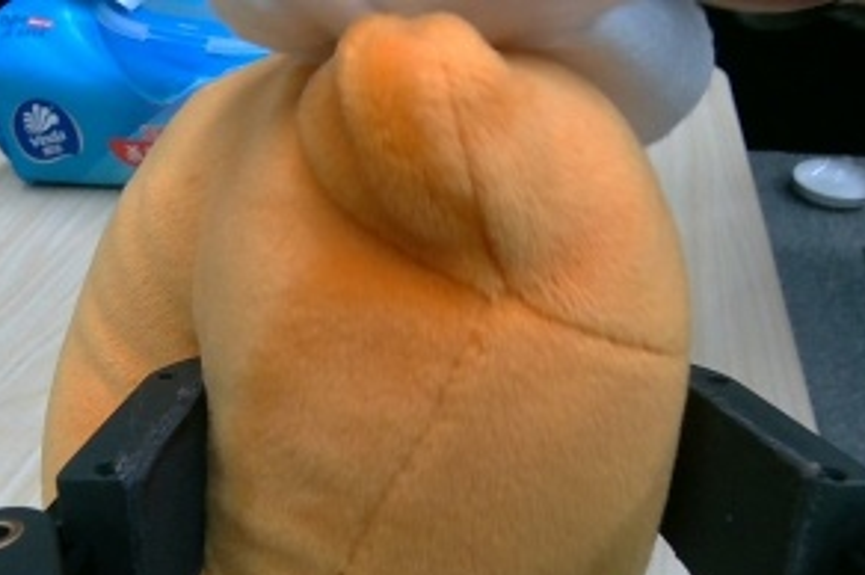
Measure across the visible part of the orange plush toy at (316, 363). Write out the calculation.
Real size ~ 9.0 cm
Edge pixels: (60, 363), (685, 363)
Size in the image = 685 - 60 = 625 px
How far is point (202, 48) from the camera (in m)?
0.272
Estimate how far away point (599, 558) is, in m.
0.074
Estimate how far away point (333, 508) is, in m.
0.072
